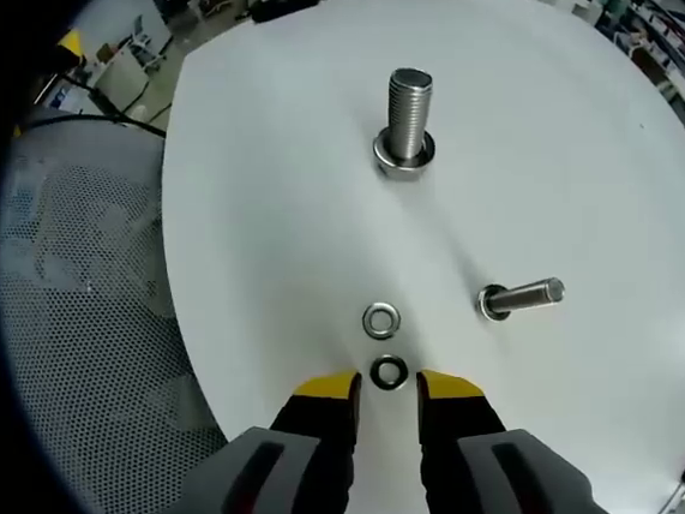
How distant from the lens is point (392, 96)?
9.6cm

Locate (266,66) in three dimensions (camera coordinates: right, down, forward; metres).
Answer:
(-0.089, -0.203, 0.208)

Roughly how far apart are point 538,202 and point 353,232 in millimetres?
128

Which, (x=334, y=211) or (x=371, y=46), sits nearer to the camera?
(x=334, y=211)

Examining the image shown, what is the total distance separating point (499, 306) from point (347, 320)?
0.08 m

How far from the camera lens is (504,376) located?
111 millimetres

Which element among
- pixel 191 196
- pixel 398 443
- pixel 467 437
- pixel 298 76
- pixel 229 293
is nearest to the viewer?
pixel 467 437

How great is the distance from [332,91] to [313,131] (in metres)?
0.05

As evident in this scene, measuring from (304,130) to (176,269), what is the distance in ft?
0.45

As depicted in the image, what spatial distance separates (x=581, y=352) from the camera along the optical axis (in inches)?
4.03

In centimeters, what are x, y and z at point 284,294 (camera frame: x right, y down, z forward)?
(-3.3, 2.1, 14.1)

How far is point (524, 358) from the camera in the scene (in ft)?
0.36

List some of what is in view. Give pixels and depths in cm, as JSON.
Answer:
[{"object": "white table", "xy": [575, 154], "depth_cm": 13.7}]

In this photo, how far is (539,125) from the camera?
14.8cm

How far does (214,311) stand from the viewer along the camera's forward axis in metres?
0.14

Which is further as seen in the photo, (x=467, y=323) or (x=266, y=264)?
(x=266, y=264)

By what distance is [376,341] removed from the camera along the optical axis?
0.13m

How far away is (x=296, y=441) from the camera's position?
56 mm
